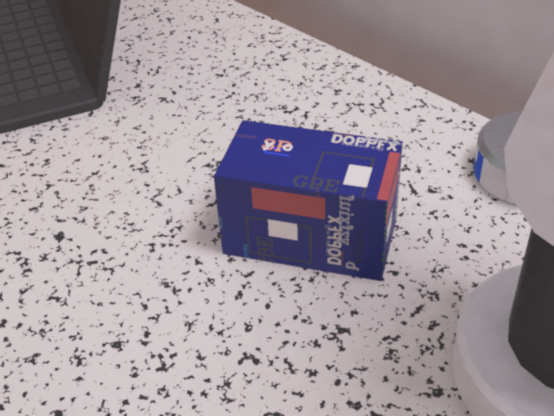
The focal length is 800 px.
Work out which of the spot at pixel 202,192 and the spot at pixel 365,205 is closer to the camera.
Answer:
Checking the spot at pixel 202,192 against the spot at pixel 365,205, the one with less depth is the spot at pixel 365,205.
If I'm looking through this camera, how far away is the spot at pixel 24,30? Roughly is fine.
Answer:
From the look of it, the spot at pixel 24,30 is 81 centimeters from the camera.
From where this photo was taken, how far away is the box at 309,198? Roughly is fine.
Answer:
Relative to the camera, the box at 309,198 sits at a depth of 52 centimeters.
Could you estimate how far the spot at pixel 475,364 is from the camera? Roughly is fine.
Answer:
The spot at pixel 475,364 lies at roughly 46 centimeters from the camera.
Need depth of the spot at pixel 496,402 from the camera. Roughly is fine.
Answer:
Measured from the camera, the spot at pixel 496,402 is 44 centimeters away.
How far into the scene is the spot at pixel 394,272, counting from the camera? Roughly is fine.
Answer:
The spot at pixel 394,272 is at a depth of 56 centimeters.
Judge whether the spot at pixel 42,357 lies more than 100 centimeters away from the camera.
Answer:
No
